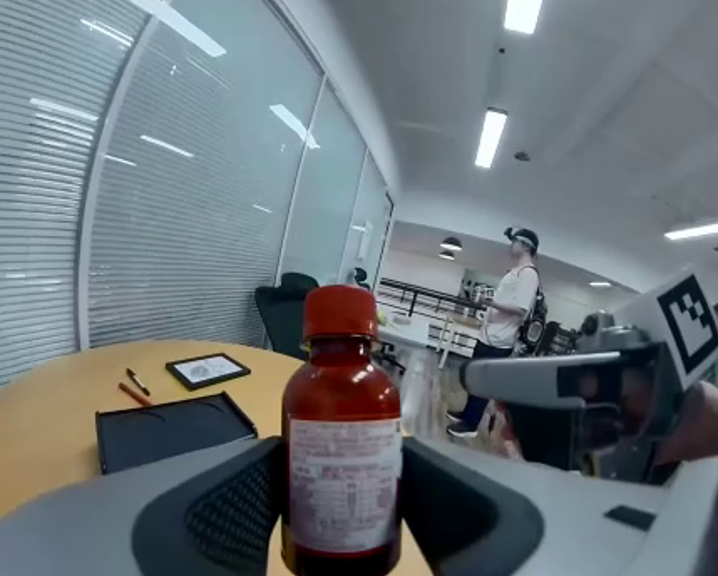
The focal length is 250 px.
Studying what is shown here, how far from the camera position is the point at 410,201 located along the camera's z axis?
4.117 meters

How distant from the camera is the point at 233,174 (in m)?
1.022

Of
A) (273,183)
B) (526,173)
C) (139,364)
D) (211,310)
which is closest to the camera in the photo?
(139,364)

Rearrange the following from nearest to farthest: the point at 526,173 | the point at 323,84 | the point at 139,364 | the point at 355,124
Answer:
the point at 139,364 < the point at 323,84 < the point at 355,124 < the point at 526,173

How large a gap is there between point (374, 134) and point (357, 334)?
2.881 meters

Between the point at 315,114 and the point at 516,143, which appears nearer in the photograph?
the point at 315,114

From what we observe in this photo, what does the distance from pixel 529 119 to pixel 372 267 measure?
2.859 meters

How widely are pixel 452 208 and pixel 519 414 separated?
4308 mm

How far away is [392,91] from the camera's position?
2.648 metres

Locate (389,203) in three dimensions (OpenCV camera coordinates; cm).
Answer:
(44.9, -124.7, 368.5)

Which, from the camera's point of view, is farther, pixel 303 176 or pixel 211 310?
pixel 303 176

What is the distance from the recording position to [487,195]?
381.1 cm

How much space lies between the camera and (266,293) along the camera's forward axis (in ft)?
4.485

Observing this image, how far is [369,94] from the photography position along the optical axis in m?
2.126

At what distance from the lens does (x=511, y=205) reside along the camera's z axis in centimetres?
373.4

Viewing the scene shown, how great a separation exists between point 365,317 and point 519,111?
12.642ft

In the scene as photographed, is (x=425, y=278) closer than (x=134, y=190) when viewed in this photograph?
No

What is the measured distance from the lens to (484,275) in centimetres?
471.7

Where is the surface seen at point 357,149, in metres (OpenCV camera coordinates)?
(0.000, -1.270, 2.212)

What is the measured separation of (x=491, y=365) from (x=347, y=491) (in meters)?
0.125

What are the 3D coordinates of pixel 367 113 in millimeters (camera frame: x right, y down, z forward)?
(103, -1661, 2195)

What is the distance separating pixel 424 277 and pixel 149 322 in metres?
4.702

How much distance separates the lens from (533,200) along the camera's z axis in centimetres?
362.4
